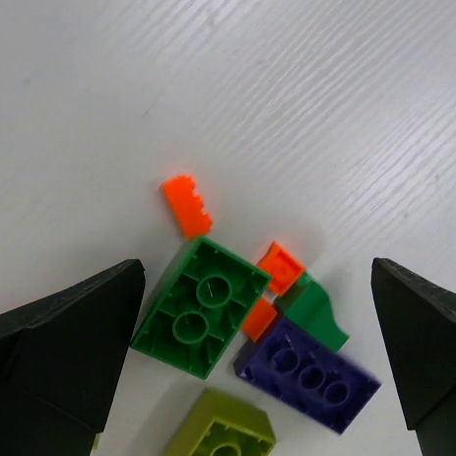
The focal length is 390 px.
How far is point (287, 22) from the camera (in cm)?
14.5
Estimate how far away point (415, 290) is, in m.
0.106
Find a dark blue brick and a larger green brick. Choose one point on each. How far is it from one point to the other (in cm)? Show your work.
Dark blue brick: at (288, 364), depth: about 16.6 cm
Larger green brick: at (211, 288), depth: about 14.8 cm
Difference in the image plane: about 4.7 cm
Depth difference = 16.6 - 14.8 = 1.8 cm
Total distance = sqrt(difference in the image plane^2 + depth difference^2) = sqrt(4.7^2 + 1.8^2) = 5.0 cm
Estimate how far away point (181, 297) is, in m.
0.148
